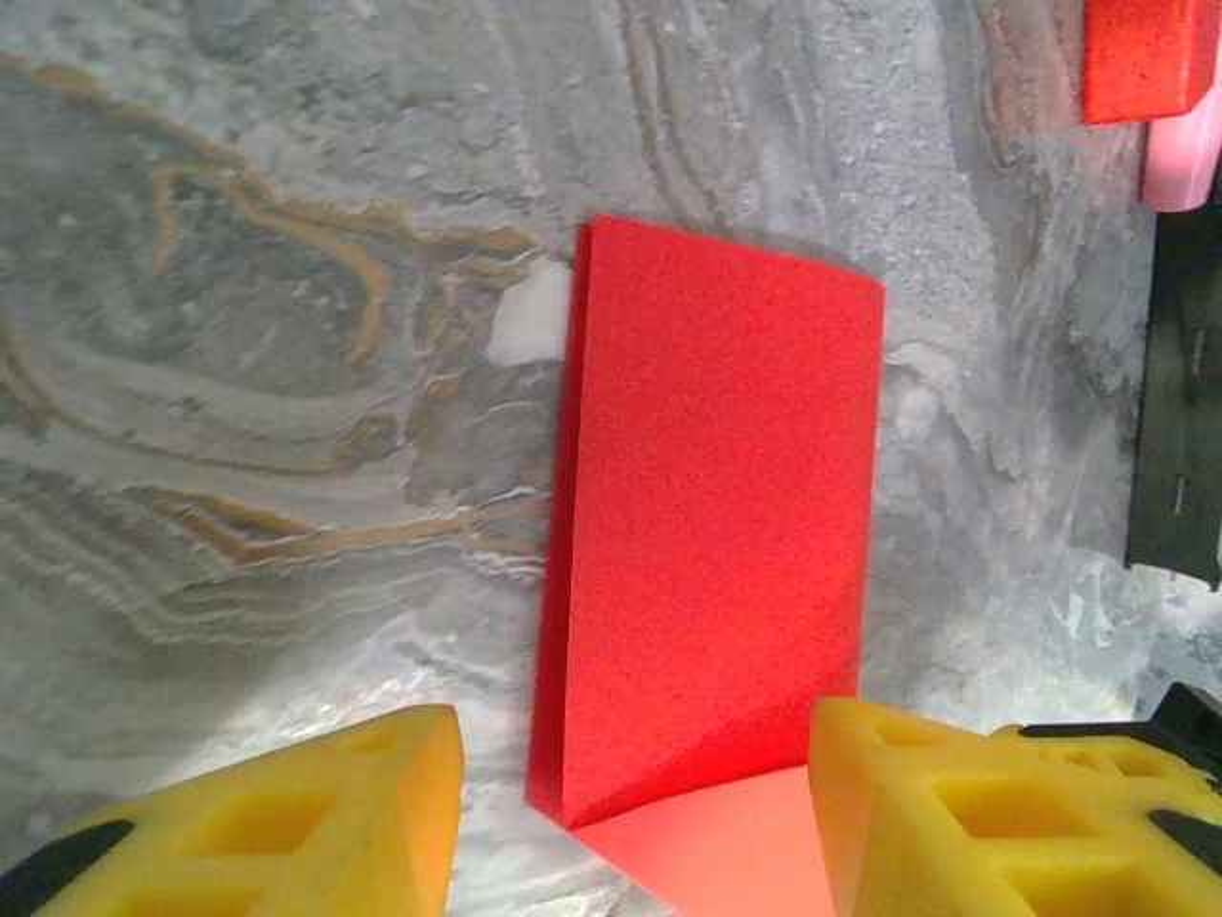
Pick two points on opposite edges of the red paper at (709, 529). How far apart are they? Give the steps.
Real span ≈ 10.9 cm
Opposite edges: (686, 794), (735, 244)
Apparent span = √((735 − 686)² + (794 − 244)²) = 552 px
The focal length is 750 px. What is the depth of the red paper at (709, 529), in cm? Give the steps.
Distance from the camera = focal length × real span ÷ apparent span = 750 × 10.9 ÷ 552 = 14.8 cm
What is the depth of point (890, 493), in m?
0.210
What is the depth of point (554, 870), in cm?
14.6
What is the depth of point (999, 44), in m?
0.200
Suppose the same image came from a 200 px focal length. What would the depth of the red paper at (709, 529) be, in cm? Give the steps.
Distance from the camera = focal length × real span ÷ apparent span = 200 × 10.9 ÷ 552 = 3.9 cm
